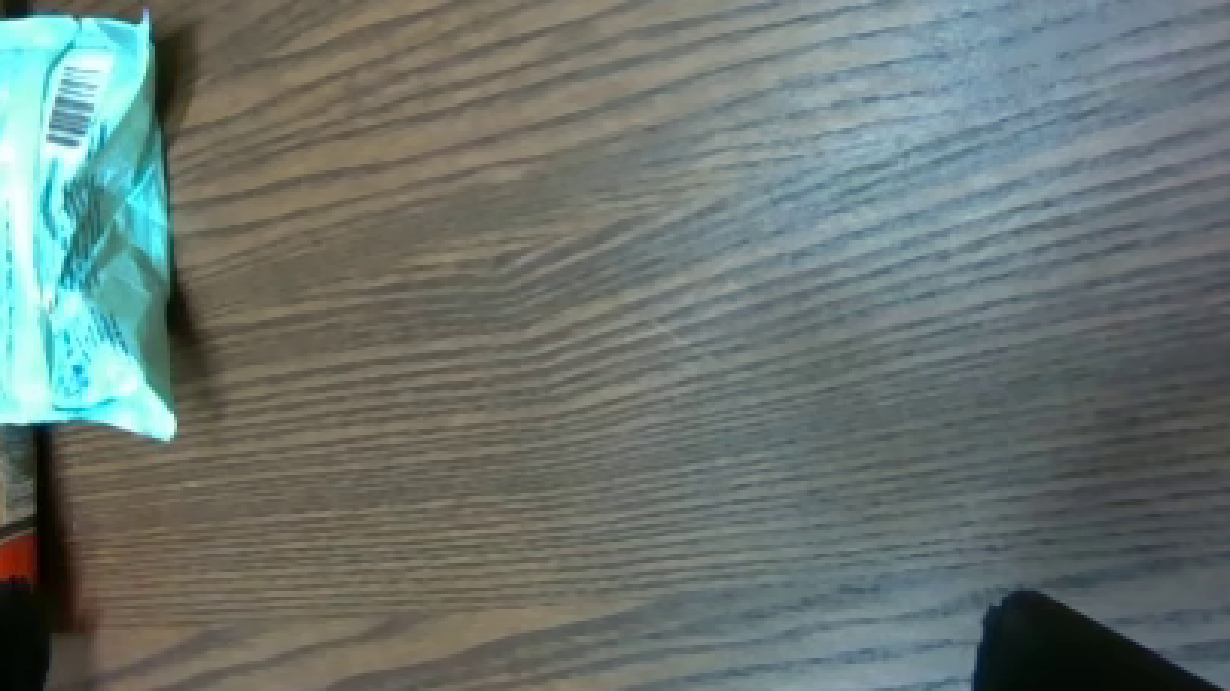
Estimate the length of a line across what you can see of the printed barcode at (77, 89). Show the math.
Physical size ≈ 2.5 cm
Edge pixels: (60, 143), (88, 59)
Apparent size = √((88 - 60)² + (143 - 59)²) = 89 px
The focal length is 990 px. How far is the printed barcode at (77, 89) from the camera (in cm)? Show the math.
Distance from the camera = focal length · physical size / apparent size = 990 · 2.5 / 89 = 27.8 cm
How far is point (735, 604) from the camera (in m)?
0.23
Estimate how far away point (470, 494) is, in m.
0.26
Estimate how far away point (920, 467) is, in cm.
21.0
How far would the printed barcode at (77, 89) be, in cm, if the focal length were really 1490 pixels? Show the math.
Distance from the camera = focal length · physical size / apparent size = 1490 · 2.5 / 89 = 41.9 cm
